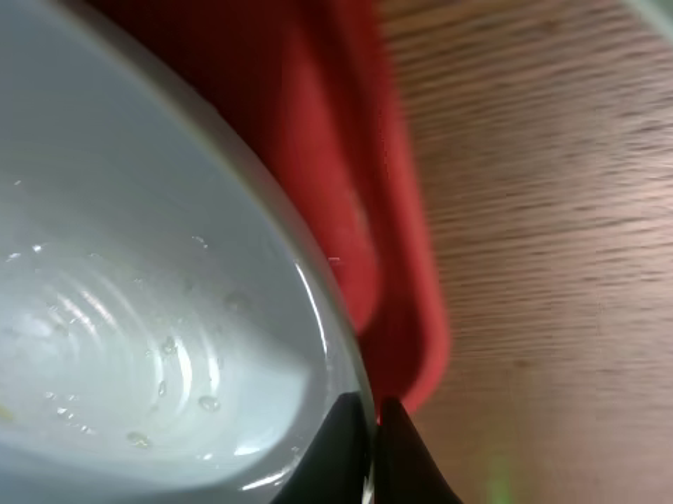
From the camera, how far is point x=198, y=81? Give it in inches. Estimated at 3.2 in.
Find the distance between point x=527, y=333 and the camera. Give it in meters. Depth: 0.110 m.
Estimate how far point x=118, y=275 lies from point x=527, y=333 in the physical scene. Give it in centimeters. Approximately 9.6 cm.
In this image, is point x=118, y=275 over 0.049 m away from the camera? Yes.
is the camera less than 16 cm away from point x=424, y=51 Yes.
